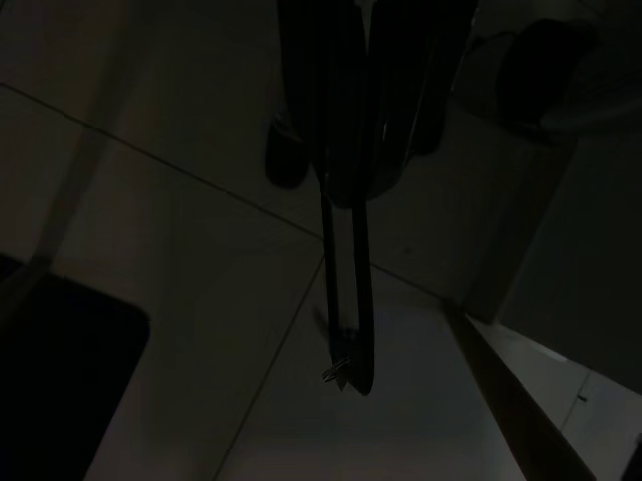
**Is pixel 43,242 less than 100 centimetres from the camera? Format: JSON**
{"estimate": true}

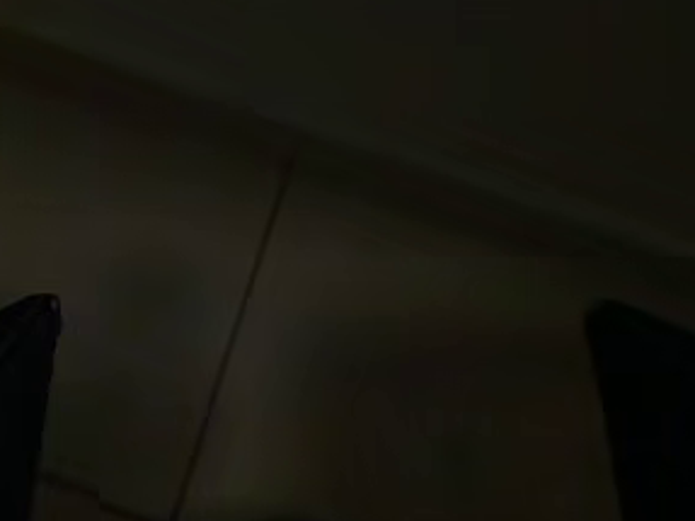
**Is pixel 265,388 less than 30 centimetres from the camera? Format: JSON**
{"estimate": false}

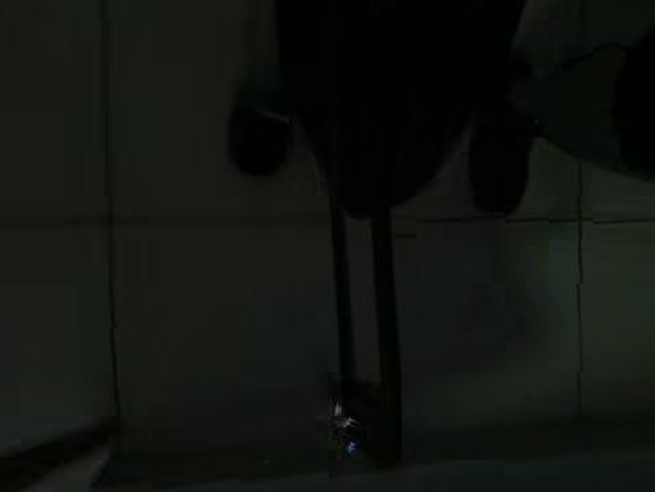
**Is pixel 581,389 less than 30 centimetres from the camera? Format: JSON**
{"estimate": false}

